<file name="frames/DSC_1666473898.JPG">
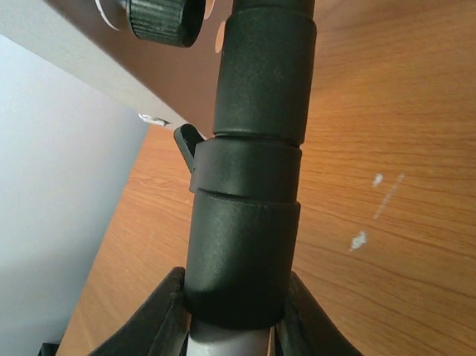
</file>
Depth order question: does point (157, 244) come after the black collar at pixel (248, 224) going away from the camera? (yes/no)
yes
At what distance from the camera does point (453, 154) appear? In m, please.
0.168
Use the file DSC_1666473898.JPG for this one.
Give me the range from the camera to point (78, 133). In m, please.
0.555
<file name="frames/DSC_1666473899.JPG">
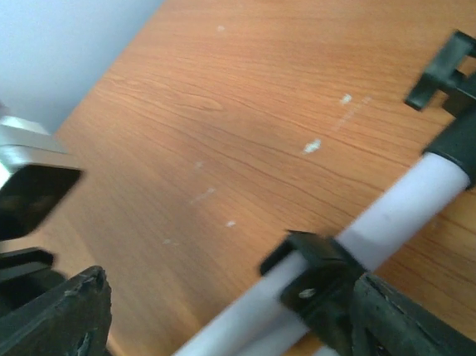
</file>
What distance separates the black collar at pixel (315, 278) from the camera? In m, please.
0.118
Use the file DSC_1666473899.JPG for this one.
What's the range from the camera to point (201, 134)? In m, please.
0.276
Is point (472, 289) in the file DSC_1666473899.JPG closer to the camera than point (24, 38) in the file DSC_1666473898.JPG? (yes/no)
no
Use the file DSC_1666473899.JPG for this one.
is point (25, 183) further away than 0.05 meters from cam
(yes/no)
yes
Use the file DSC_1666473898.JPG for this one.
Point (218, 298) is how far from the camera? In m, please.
0.070
